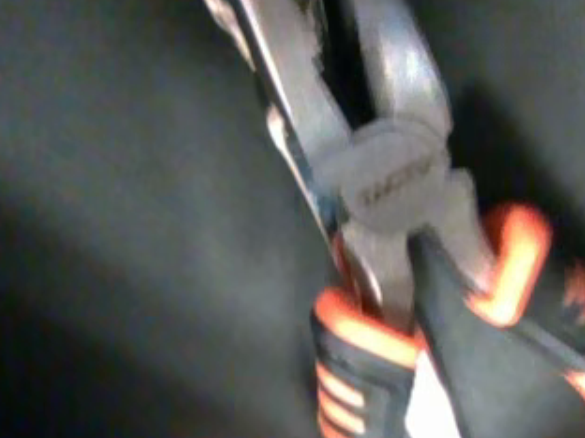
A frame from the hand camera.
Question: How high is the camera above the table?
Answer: approx. 10.9 cm

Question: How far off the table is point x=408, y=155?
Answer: approx. 1.6 cm

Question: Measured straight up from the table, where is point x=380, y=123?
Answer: approx. 1.5 cm

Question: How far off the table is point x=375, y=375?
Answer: approx. 3.1 cm

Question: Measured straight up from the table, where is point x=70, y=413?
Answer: approx. 0.0 cm

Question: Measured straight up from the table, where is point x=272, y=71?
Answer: approx. 1.6 cm

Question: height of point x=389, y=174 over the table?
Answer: approx. 1.8 cm

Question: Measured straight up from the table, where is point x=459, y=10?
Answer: approx. 0.0 cm

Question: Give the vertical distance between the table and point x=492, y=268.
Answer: approx. 1.5 cm

